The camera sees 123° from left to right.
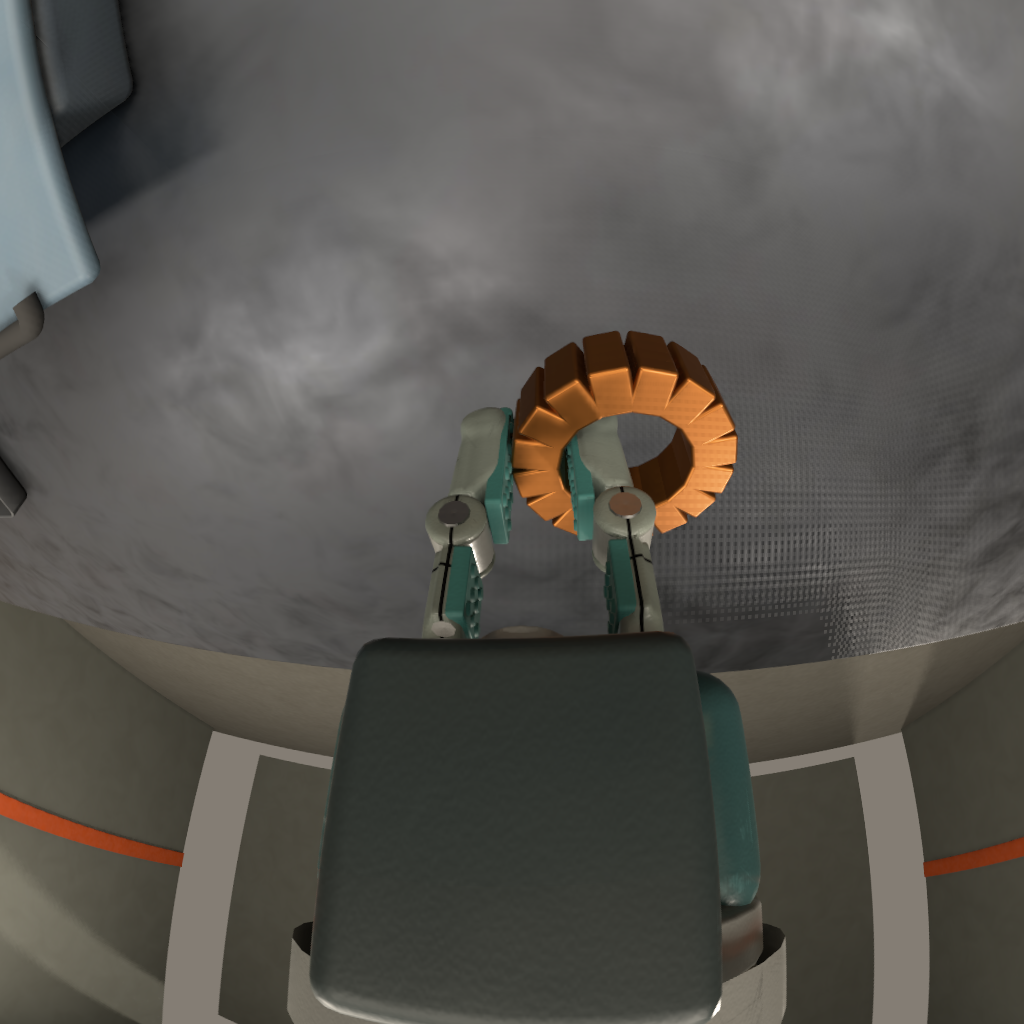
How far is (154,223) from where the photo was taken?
146 millimetres

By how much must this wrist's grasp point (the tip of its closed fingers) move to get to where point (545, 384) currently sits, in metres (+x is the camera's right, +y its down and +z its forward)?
(0.000, -0.014, -0.016)

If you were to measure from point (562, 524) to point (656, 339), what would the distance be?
0.179 ft

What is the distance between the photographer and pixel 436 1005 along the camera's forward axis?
0.020 meters

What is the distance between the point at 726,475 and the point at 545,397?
0.051m

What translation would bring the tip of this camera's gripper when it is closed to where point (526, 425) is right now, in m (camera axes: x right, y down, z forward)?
(-0.004, -0.005, -0.014)

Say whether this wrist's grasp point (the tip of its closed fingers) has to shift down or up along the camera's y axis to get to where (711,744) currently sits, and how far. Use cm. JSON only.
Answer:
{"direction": "down", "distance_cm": 4.3}

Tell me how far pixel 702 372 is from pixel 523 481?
0.166ft

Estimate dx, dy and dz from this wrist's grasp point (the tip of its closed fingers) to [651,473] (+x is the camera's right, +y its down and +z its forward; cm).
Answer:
(3.2, 0.4, 1.0)

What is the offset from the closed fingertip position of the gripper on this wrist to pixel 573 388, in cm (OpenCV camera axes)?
(0.6, -1.1, -2.2)

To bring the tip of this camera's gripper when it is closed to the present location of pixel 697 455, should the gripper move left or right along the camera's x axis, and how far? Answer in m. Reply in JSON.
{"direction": "right", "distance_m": 0.037}

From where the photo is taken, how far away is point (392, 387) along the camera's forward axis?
0.716ft

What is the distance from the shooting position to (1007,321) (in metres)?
0.142

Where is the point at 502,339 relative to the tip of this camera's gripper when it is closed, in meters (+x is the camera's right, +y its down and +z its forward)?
(-0.011, -0.060, 0.078)

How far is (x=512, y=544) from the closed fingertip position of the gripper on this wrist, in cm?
18.7

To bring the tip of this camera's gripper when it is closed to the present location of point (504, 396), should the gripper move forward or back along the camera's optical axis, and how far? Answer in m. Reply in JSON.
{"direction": "forward", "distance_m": 0.101}

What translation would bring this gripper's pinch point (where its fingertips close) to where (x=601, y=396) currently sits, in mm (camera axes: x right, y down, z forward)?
(12, -10, -21)

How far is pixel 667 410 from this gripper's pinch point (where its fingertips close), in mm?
34

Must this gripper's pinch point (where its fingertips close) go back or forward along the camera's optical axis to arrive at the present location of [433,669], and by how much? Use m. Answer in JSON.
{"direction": "back", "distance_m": 0.080}

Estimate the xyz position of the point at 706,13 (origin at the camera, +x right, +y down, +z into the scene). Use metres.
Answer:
(0.066, -0.168, 0.087)
